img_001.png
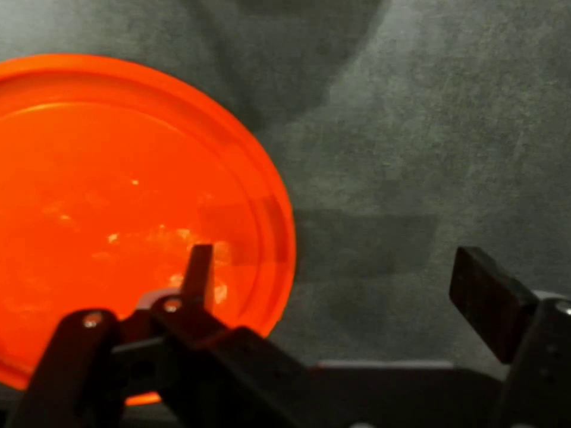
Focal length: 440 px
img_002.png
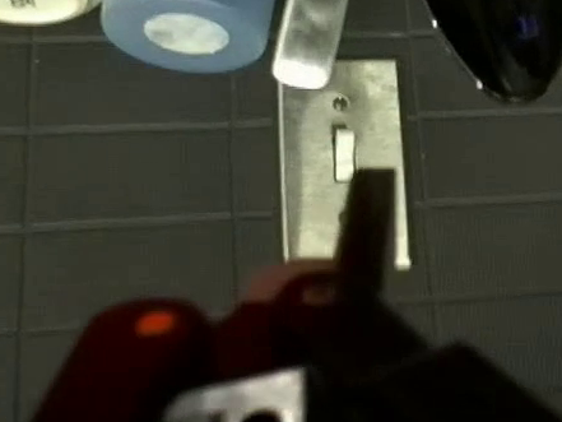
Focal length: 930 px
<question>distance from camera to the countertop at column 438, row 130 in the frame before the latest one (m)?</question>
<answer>0.169</answer>
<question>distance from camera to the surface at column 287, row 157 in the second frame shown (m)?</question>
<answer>0.475</answer>
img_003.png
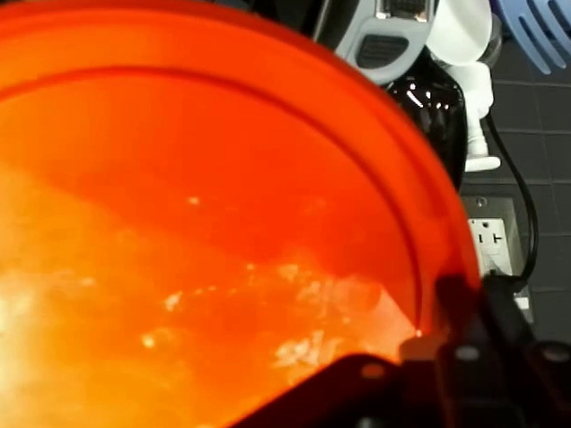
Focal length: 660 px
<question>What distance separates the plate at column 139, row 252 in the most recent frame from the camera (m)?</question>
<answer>0.164</answer>
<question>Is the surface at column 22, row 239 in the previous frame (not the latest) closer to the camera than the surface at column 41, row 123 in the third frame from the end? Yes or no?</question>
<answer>No</answer>
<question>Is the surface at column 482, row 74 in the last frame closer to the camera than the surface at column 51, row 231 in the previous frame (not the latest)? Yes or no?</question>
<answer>Yes</answer>
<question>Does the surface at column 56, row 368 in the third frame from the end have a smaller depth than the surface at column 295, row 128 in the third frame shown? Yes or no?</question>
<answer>Yes</answer>
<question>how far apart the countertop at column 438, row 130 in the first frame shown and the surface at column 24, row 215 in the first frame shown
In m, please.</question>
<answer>0.161</answer>
